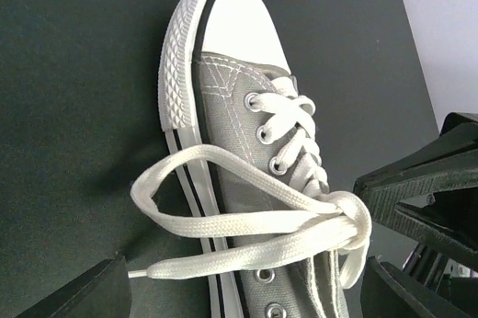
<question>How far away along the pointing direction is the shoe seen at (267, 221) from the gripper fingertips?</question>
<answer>The shoe seen at (267, 221) is 4.0 cm ahead.</answer>
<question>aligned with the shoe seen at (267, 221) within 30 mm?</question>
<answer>Yes</answer>
